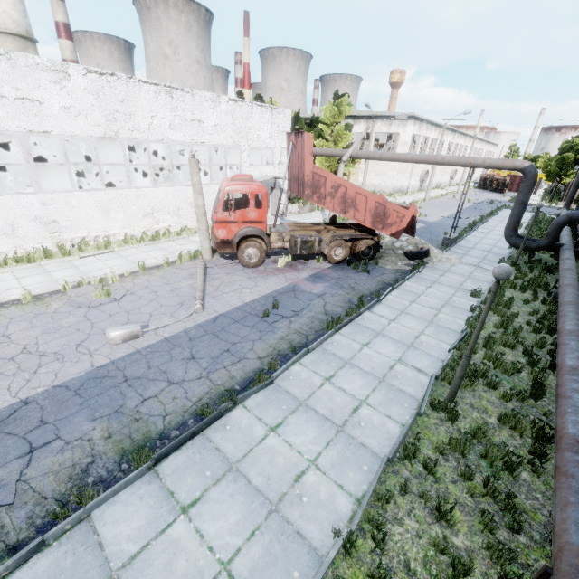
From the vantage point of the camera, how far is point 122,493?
15.3 feet

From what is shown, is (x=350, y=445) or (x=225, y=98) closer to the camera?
(x=350, y=445)

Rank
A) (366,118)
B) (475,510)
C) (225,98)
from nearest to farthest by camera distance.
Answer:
1. (475,510)
2. (225,98)
3. (366,118)

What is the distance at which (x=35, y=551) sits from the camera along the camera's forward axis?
398 centimetres

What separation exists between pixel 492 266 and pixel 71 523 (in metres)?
19.1

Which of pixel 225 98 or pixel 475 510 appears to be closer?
pixel 475 510

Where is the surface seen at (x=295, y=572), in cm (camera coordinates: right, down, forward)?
(8, 386, 396)

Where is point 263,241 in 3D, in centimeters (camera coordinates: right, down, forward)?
(-122, -229, 1367)

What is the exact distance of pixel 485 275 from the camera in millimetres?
14680

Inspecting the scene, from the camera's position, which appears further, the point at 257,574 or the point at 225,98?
the point at 225,98

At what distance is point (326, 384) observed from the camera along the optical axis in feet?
23.6

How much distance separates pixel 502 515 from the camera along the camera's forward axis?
15.6 ft

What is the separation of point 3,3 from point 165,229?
78.0 feet

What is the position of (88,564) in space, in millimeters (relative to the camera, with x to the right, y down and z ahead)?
(-2713, 3713, 3902)

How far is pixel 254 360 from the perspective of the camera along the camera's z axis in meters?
7.83

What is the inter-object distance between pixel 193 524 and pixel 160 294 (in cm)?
807

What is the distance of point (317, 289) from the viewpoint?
12023mm

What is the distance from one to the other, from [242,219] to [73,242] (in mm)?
9279

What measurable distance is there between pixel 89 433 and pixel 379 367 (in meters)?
6.75

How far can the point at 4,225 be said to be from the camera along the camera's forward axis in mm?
12633

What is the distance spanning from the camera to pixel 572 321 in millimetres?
8148

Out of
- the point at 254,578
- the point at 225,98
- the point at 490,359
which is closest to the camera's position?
the point at 254,578

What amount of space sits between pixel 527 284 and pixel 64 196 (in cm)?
2259
